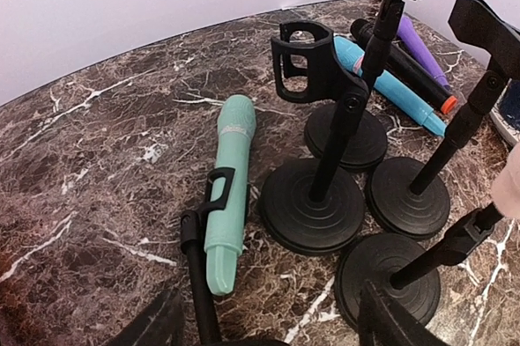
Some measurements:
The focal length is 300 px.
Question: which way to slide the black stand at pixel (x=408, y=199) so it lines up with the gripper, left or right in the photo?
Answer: left

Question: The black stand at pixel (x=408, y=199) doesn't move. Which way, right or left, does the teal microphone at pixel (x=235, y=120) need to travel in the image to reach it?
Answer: right

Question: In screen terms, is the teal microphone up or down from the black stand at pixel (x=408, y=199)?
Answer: up

